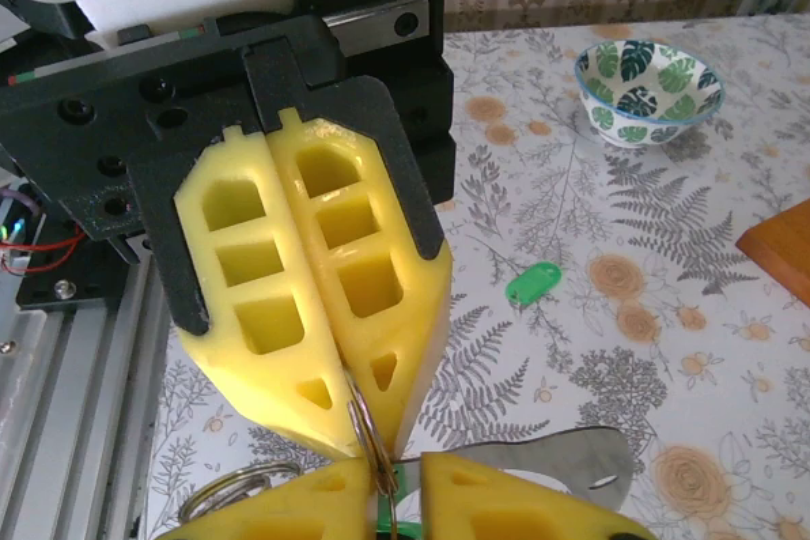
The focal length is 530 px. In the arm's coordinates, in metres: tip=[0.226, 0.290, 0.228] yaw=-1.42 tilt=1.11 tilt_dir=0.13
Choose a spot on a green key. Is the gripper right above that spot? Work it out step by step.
Green key: pixel (529, 287)
Going straight down, the gripper lands: below the picture
Offset right in the picture ≈ 0.104 m
Offset up in the picture ≈ 0.200 m
Picture right, in the arm's axes = (cos(yaw), sin(yaw)) = (cos(-1.42), sin(-1.42)) = (0.150, -0.989)
Picture up, in the arm's axes = (-sin(yaw), cos(yaw)) = (0.989, 0.150)
Move = offset right × picture right + offset up × picture up = 0.104 × (0.150, -0.989) + 0.200 × (0.989, 0.150) = (0.213, -0.073) m
New position = tip + move = (0.226, 0.290) + (0.213, -0.073) = (0.439, 0.217) m
Length of the move = √(0.213² + (-0.073)²) = 0.225 m
Lined up (within 0.02 m)? 0.225 ≥ 0.02, so no
